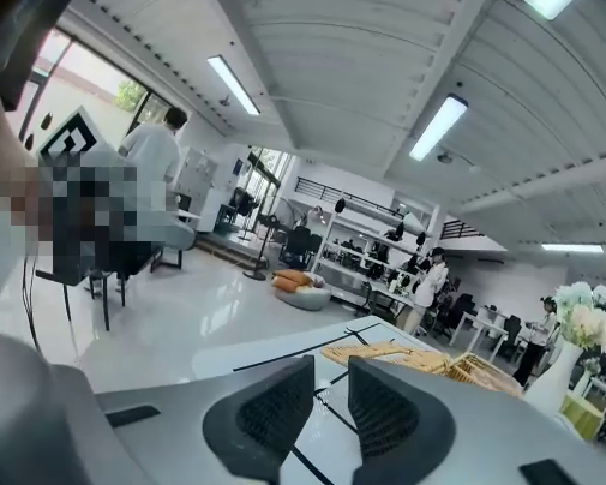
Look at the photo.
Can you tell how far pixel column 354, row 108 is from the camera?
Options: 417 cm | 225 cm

225 cm

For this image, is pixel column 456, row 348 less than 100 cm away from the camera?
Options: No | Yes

No

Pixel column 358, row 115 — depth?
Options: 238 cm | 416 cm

238 cm

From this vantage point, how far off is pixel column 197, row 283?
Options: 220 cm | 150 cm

220 cm

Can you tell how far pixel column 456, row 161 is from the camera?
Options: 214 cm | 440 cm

214 cm

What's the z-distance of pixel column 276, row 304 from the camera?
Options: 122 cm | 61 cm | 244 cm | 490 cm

244 cm

